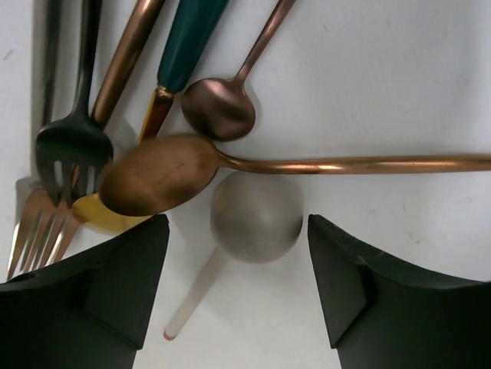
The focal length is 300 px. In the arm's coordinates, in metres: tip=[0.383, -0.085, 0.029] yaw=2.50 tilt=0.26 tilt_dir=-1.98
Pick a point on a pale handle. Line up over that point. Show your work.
Pale handle: pixel (196, 296)
Spot straight below the gripper: (235, 221)
Gap right in the image ≈ -0.031 m
Gap up in the image ≈ -0.082 m
Image right, in the arm's axes = (cos(yaw), sin(yaw)) = (cos(2.50), sin(2.50)) = (-0.801, 0.598)
Image up, in the arm's axes = (-sin(yaw), cos(yaw)) = (-0.598, -0.801)
Move = gap right * image right + gap up * image up = -0.031 * (-0.801, 0.598) + (-0.082) * (-0.598, -0.801) = (0.074, 0.047) m
New position = tip + move = (0.383, -0.085) + (0.074, 0.047) = (0.457, -0.038) m
Length of the move = sqrt(0.074^2 + 0.047^2) = 0.088 m
Lined up before moving (within 0.02 m)? 0.088 >= 0.02, so no
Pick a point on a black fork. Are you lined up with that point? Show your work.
Black fork: pixel (73, 146)
Spot straight below the gripper: (235, 221)
Gap right in the image ≈ -0.059 m
Gap up in the image ≈ 0.049 m
Image right, in the arm's axes = (cos(yaw), sin(yaw)) = (cos(2.50), sin(2.50)) = (-0.801, 0.598)
Image up, in the arm's axes = (-sin(yaw), cos(yaw)) = (-0.598, -0.801)
Move = gap right * image right + gap up * image up = -0.059 * (-0.801, 0.598) + 0.049 * (-0.598, -0.801) = (0.018, -0.075) m
New position = tip + move = (0.383, -0.085) + (0.018, -0.075) = (0.401, -0.160) m
Length of the move = sqrt(0.018^2 + (-0.075)^2) = 0.077 m
Lined up (within 0.02 m)? 0.077 >= 0.02, so no
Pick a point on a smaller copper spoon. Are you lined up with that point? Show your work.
Smaller copper spoon: pixel (219, 108)
Spot straight below the gripper: (235, 221)
Gap right in the image ≈ -0.004 m
Gap up in the image ≈ 0.058 m
Image right, in the arm's axes = (cos(yaw), sin(yaw)) = (cos(2.50), sin(2.50)) = (-0.801, 0.598)
Image up, in the arm's axes = (-sin(yaw), cos(yaw)) = (-0.598, -0.801)
Move = gap right * image right + gap up * image up = -0.004 * (-0.801, 0.598) + 0.058 * (-0.598, -0.801) = (-0.031, -0.049) m
New position = tip + move = (0.383, -0.085) + (-0.031, -0.049) = (0.352, -0.134) m
Length of the move = sqrt((-0.031)^2 + (-0.049)^2) = 0.058 m
Lined up (within 0.02 m)? 0.058 >= 0.02, so no
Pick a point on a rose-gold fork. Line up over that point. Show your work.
Rose-gold fork: pixel (38, 231)
Spot straight below the gripper: (235, 221)
Gap right in the image ≈ -0.101 m
Gap up in the image ≈ -0.005 m
Image right, in the arm's axes = (cos(yaw), sin(yaw)) = (cos(2.50), sin(2.50)) = (-0.801, 0.598)
Image up, in the arm's axes = (-sin(yaw), cos(yaw)) = (-0.598, -0.801)
Move = gap right * image right + gap up * image up = -0.101 * (-0.801, 0.598) + (-0.005) * (-0.598, -0.801) = (0.084, -0.056) m
New position = tip + move = (0.383, -0.085) + (0.084, -0.056) = (0.467, -0.141) m
Length of the move = sqrt(0.084^2 + (-0.056)^2) = 0.101 m
Lined up before moving (within 0.02 m)? 0.101 >= 0.02, so no
